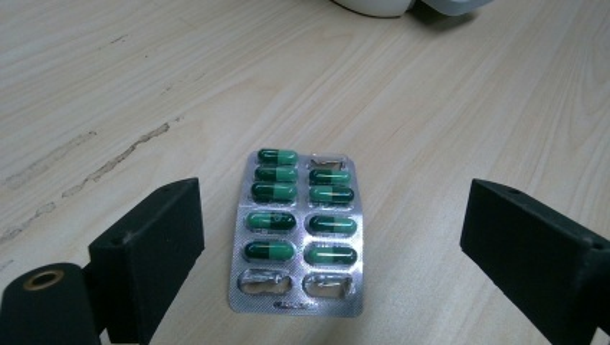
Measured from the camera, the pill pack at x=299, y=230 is 0.141 metres away.
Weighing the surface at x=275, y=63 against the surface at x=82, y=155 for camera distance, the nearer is the surface at x=82, y=155.
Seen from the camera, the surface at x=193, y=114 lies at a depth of 0.181 metres.
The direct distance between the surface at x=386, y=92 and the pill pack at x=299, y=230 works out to 0.118 metres.
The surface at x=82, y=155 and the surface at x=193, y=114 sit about 0.060 metres from each other.
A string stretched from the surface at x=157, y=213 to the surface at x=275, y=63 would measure 0.160 metres.
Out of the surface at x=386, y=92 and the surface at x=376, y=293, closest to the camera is the surface at x=376, y=293.
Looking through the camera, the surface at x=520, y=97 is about 0.219 metres away.
